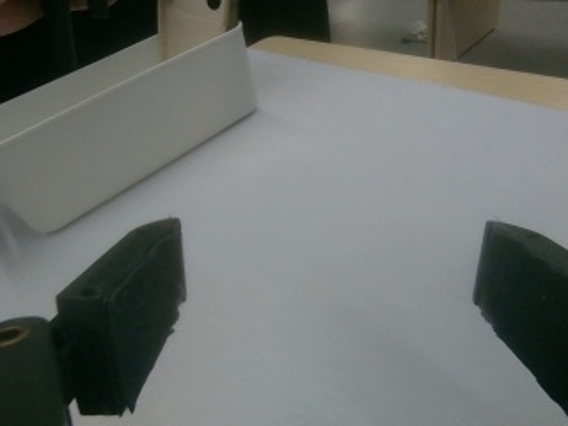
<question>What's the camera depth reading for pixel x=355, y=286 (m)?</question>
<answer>about 0.248 meters</answer>
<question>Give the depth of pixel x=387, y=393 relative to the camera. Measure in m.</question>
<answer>about 0.197 meters</answer>
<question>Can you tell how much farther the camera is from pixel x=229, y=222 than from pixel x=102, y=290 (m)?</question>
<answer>about 0.255 meters</answer>
